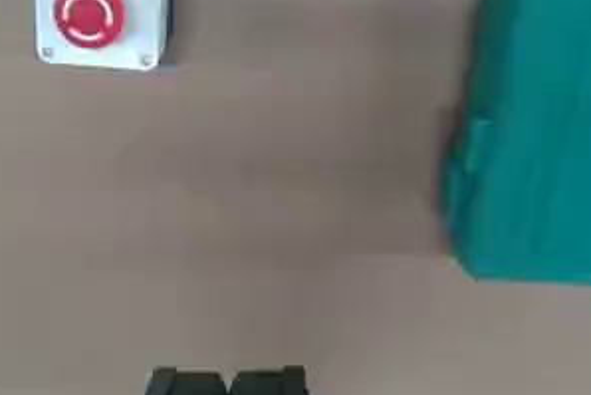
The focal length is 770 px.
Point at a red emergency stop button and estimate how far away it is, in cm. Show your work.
Pixel: (88, 8)
Edges: (54, 13), (123, 13)
Apparent size = 123 - 54 = 69 px
Actual size ≈ 3.8 cm
Depth = focal length · actual size / apparent size = 770 · 3.8 / 69 = 42.4 cm
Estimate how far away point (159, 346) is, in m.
0.61
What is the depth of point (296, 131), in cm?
54.1
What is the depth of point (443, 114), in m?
0.54
